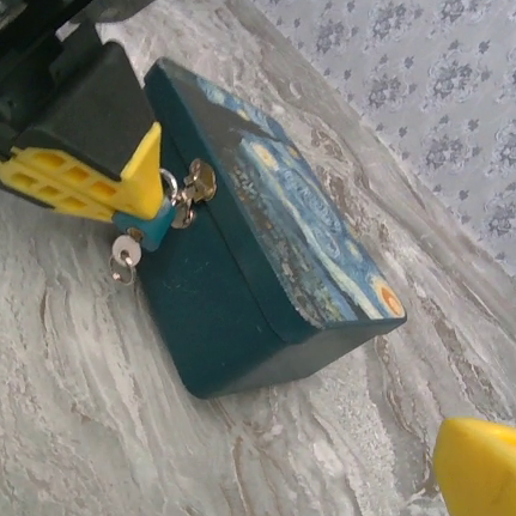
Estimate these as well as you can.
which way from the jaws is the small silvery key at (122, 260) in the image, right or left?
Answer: Left.
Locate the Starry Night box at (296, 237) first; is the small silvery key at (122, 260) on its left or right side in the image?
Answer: Left.
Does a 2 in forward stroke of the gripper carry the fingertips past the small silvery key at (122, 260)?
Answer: No.
